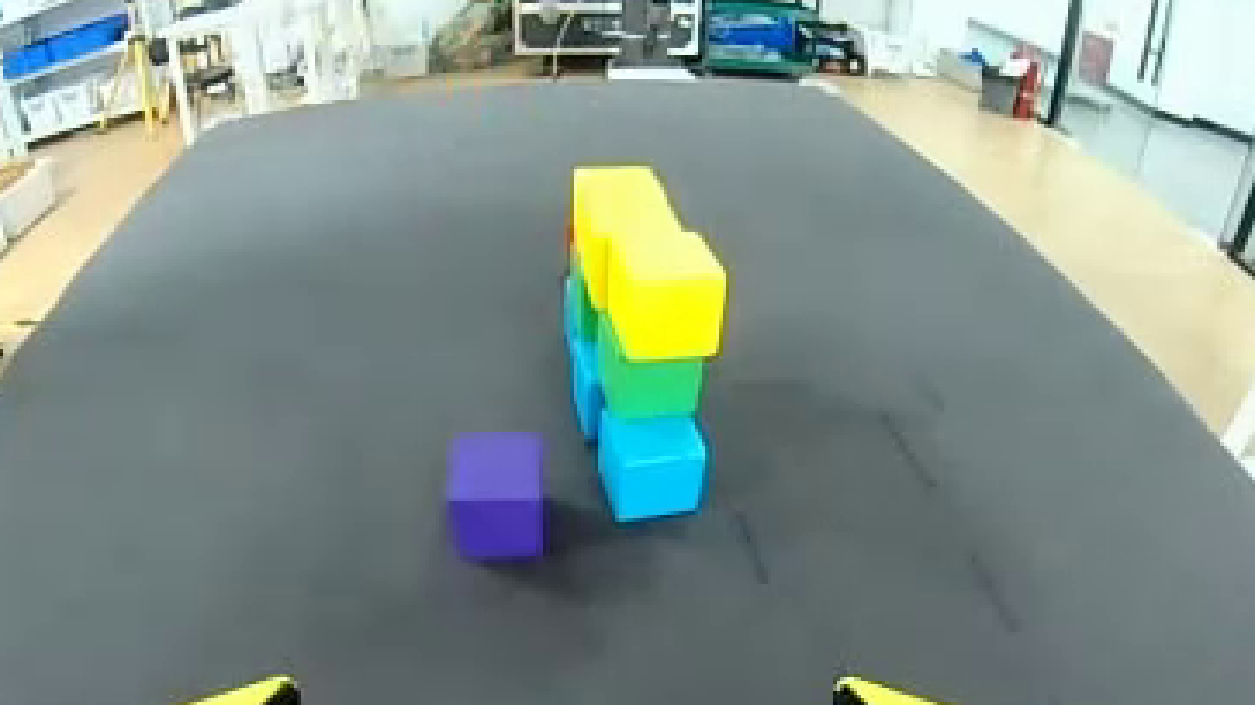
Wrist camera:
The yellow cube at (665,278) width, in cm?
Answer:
~3.5 cm
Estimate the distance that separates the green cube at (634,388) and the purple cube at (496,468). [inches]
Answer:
~2.0 in
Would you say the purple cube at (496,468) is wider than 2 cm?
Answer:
Yes
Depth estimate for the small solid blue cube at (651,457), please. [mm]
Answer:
~241 mm
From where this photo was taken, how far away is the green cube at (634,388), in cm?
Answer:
~24.0 cm
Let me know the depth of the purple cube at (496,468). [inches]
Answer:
~9.2 in
